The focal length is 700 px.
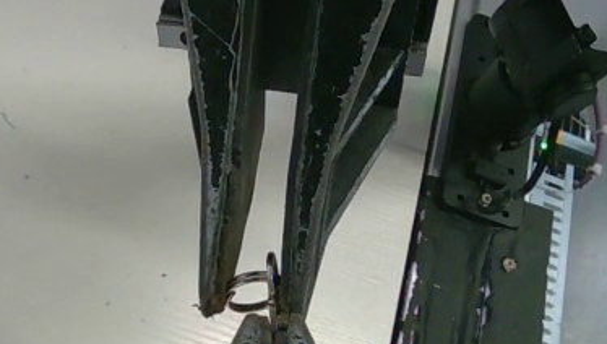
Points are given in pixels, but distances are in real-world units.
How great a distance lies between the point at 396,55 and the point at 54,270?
0.345 metres

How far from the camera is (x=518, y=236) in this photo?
564mm

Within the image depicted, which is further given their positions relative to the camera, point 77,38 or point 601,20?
point 77,38

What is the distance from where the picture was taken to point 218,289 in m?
0.159

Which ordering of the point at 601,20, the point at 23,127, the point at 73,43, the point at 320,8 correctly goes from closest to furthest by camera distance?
1. the point at 320,8
2. the point at 601,20
3. the point at 23,127
4. the point at 73,43

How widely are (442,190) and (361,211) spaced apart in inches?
2.81

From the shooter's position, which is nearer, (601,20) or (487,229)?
(601,20)

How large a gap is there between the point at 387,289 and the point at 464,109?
0.555 feet

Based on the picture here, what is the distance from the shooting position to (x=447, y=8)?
25.61 inches

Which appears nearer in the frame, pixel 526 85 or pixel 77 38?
pixel 526 85

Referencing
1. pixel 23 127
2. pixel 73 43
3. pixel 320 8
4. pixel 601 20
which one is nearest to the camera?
pixel 320 8

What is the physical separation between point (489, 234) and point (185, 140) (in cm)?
24.7

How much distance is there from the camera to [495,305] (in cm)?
53.2

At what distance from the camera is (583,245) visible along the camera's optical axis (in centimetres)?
57.9

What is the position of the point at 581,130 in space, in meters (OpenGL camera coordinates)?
(0.242, 0.035, -0.624)

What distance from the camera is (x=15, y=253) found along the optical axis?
45.3cm

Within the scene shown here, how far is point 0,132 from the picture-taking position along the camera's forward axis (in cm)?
48.6

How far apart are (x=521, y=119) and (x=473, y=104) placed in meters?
0.042

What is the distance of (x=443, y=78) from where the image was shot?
2.015 feet

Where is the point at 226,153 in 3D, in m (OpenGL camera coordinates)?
(-0.017, 0.004, -0.156)

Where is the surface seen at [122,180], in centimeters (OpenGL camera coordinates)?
(-12.9, -0.7, -49.6)

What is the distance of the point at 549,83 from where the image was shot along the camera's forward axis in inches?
19.61

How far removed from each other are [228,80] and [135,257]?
13.48 inches
